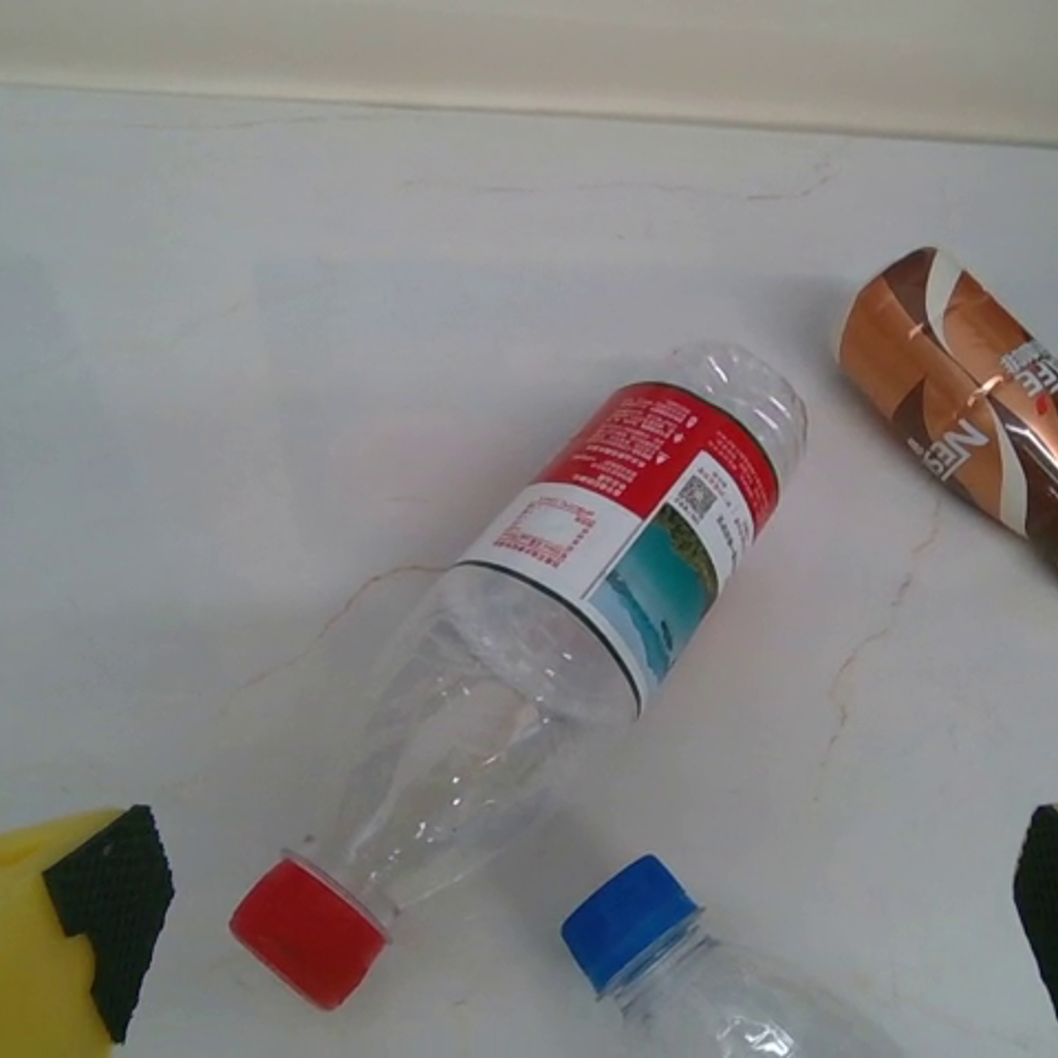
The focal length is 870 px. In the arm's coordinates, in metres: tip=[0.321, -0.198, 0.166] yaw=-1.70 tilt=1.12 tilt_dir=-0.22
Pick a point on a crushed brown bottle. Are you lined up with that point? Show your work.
Crushed brown bottle: at (1003, 430)
Where the gripper would land if lowered straight down: (484, 1045)
Offset right in the picture ≈ 0.169 m
Offset up in the picture ≈ 0.184 m
Picture right, in the arm's axes = (cos(yaw), sin(yaw)) = (cos(-1.70), sin(-1.70)) = (-0.129, -0.992)
Picture up, in the arm's axes = (-sin(yaw), cos(yaw)) = (0.992, -0.129)
Move = offset right * picture right + offset up * picture up = 0.169 * (-0.129, -0.992) + 0.184 * (0.992, -0.129) = (0.161, -0.191) m
New position = tip + move = (0.321, -0.198) + (0.161, -0.191) = (0.482, -0.389) m
Length of the move = sqrt(0.161^2 + (-0.191)^2) = 0.250 m
Lined up (within 0.02 m)? 0.250 >= 0.02, so no
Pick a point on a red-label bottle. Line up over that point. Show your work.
Red-label bottle: at (571, 640)
Where the gripper would land if lowered straight down: (484, 1045)
Offset right in the picture ≈ 0.013 m
Offset up in the picture ≈ 0.083 m
Picture right, in the arm's axes = (cos(yaw), sin(yaw)) = (cos(-1.70), sin(-1.70)) = (-0.129, -0.992)
Picture up, in the arm's axes = (-sin(yaw), cos(yaw)) = (0.992, -0.129)
Move = offset right * picture right + offset up * picture up = 0.013 * (-0.129, -0.992) + 0.083 * (0.992, -0.129) = (0.081, -0.024) m
New position = tip + move = (0.321, -0.198) + (0.081, -0.024) = (0.402, -0.222) m
Length of the move = sqrt(0.081^2 + (-0.024)^2) = 0.084 m
Lined up already (within 0.02 m)? 0.084 >= 0.02, so no
